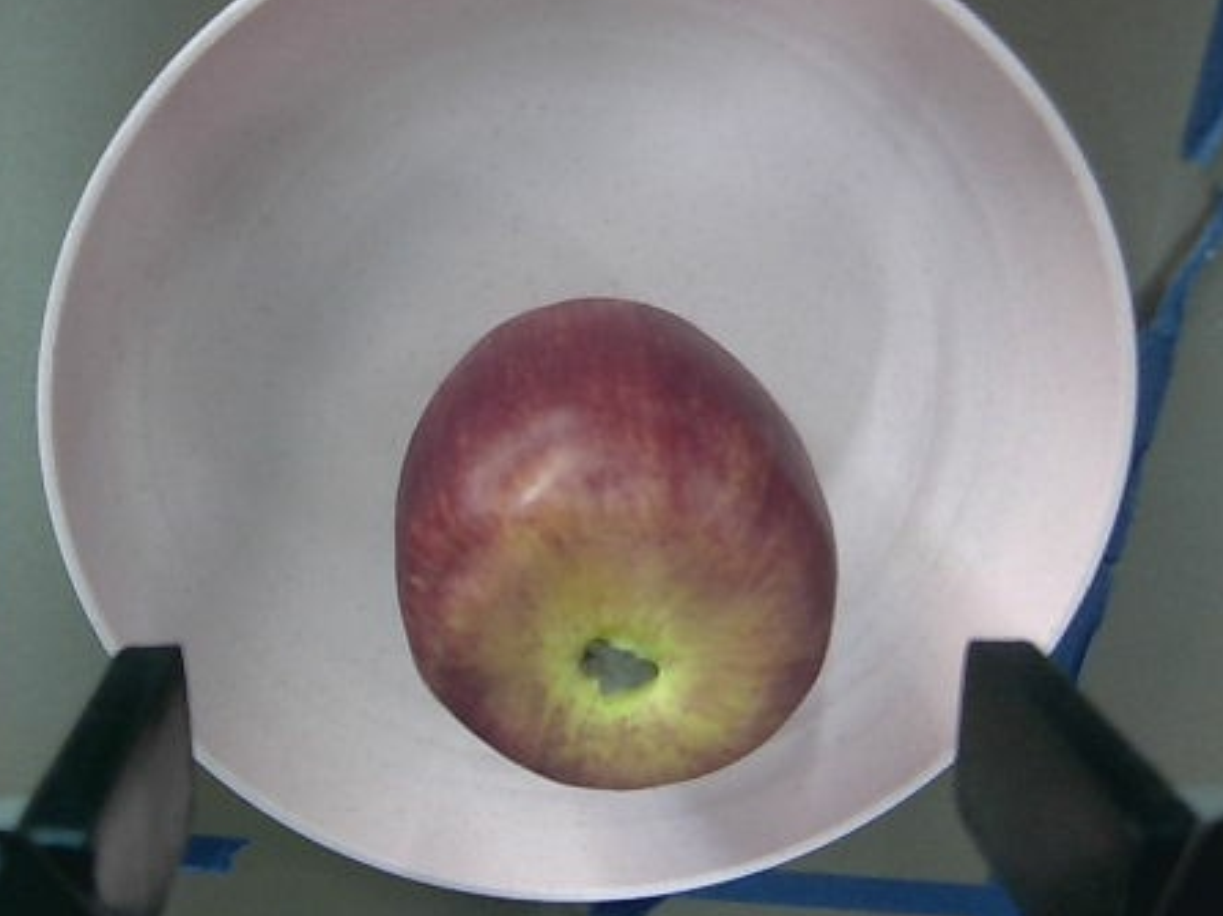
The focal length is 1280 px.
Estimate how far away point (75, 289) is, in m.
0.22
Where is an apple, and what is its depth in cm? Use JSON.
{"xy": [615, 577], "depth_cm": 18.3}
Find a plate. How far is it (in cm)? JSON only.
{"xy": [536, 127], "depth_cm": 23.4}
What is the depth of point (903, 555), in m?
0.26
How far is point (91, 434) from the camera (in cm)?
23.5
